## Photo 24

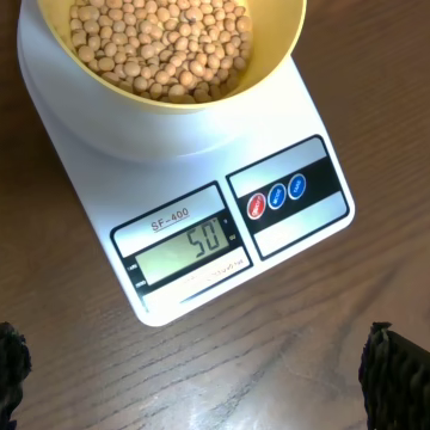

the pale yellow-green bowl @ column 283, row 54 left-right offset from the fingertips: right by 3.9 cm
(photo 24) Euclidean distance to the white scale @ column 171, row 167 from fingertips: 14.0 cm
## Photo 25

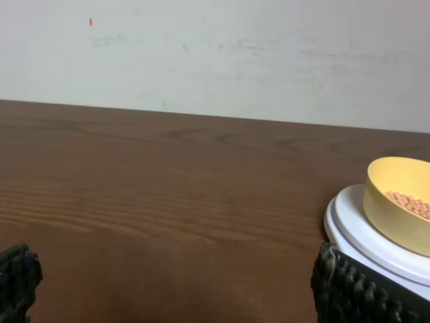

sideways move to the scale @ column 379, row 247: right by 19.0 cm
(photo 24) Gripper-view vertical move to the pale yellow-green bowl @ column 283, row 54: up
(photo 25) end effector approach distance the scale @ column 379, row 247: 14.0 cm
